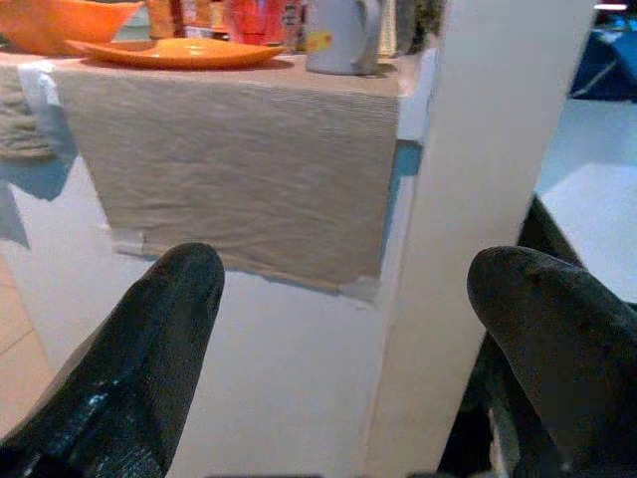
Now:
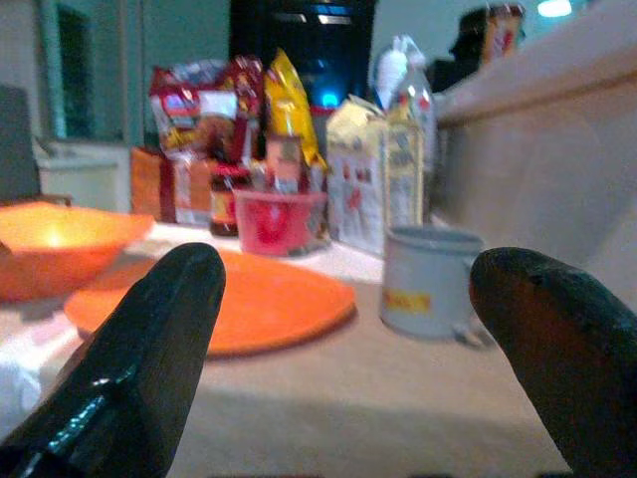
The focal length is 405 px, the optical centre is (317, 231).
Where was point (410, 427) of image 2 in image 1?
[282, 102]
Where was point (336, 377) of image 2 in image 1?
[243, 80]
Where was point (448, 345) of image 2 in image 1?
[345, 76]
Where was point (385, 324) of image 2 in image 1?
[307, 69]
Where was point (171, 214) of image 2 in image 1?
[181, 32]
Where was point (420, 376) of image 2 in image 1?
[306, 83]
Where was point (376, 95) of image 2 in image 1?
out of view
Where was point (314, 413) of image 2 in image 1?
[219, 94]
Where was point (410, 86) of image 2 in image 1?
out of view
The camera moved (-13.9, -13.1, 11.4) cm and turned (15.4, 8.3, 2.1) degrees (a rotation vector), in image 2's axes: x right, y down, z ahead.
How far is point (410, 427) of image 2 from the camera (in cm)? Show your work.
In image 1: (282, 102)
Lens distortion: small
Corrected for the turn = (282, 102) rotated by (-15.4, -8.3, -2.1) degrees = (222, 216)
Disparity in y = 216 - 427 = -211 px
Pixels from centre = 216 - 231 = -15 px
Depth = (focal length * move down - pixels from centre * move ahead) / disparity = (405 * (-13.1) - (-15) * 11.4) / (-211) = (-5305.5 - (-171)) / (-211) = -5134.5 / (-211) = 24.3 cm
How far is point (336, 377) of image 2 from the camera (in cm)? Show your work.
In image 1: (243, 80)
Lens distortion: small
Corrected for the turn = (243, 80) rotated by (-15.4, -8.3, -2.1) degrees = (183, 196)
Disparity in y = 196 - 377 = -181 px
Pixels from centre = 196 - 231 = -35 px
Depth = (focal length * move down - pixels from centre * move ahead) / disparity = (405 * (-13.1) - (-35) * 11.4) / (-181) = (-5305.5 - (-399)) / (-181) = -4906.5 / (-181) = 27.1 cm
